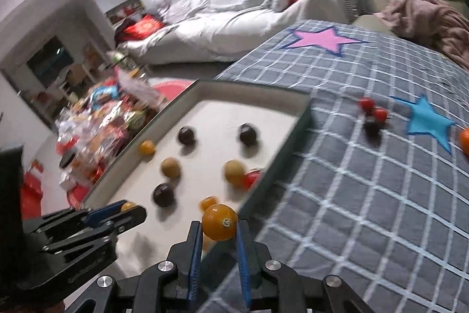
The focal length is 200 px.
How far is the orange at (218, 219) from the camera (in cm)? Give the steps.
Physical span ≈ 2.3 cm
Endpoints: (216, 240), (221, 204)
Span in the image = √((221 − 216)² + (240 − 204)²) = 36 px
Distance = focal length × physical span / span in the image = 200 × 2.3 / 36 = 12.8 cm
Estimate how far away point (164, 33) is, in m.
1.587
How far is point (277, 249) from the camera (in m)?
0.166
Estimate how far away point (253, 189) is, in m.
0.172
